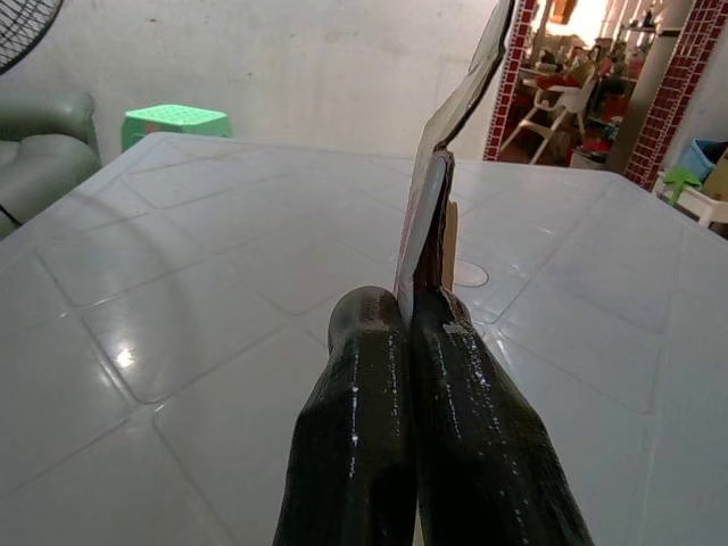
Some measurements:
So how far away from us is the point at 428,242 in this picture?
Options: 8.9cm | 17.1cm | 4.6cm
8.9cm

Please give distance of the point at 501,250 from the point at 428,242.
Options: 20.1cm | 39.1cm
39.1cm

How far away from the viewer does the point at 134,124 sit?
Options: 137.5cm | 70.4cm
137.5cm

How far is the point at 501,250 from where the picture was taken?
Options: 21.8cm | 46.0cm | 10.3cm | 97.1cm
46.0cm

